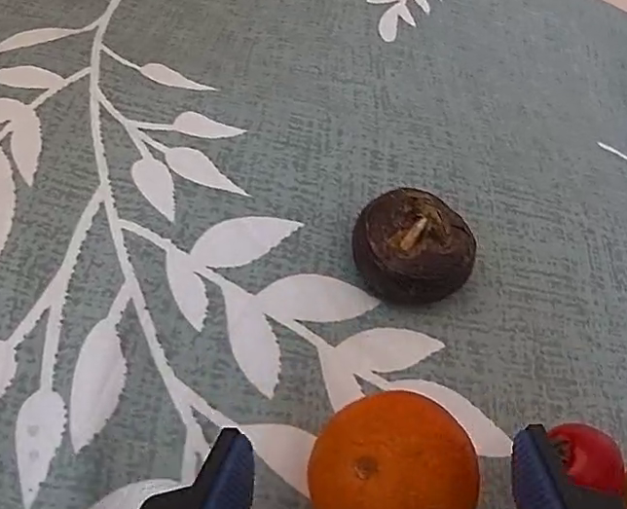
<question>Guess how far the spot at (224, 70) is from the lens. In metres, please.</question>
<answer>0.247 m</answer>
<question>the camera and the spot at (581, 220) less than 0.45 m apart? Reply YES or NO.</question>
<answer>YES</answer>
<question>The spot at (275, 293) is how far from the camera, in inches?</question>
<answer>7.0 in</answer>
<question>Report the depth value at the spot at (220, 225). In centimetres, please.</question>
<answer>18.7 cm</answer>
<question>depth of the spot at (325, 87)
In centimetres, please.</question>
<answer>25.8 cm</answer>
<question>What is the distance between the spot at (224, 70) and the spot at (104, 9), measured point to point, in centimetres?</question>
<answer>7.9 cm</answer>
